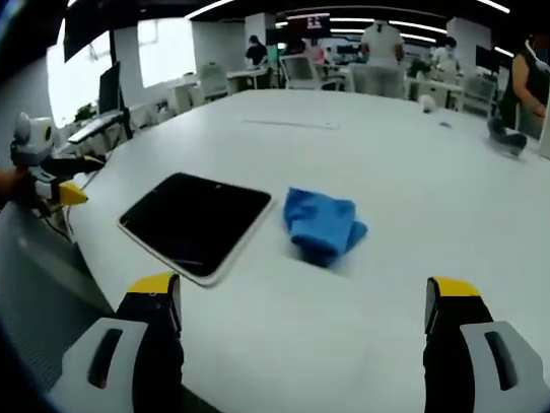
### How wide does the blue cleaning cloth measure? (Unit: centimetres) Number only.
9.2

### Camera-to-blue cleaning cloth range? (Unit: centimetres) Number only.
23.5

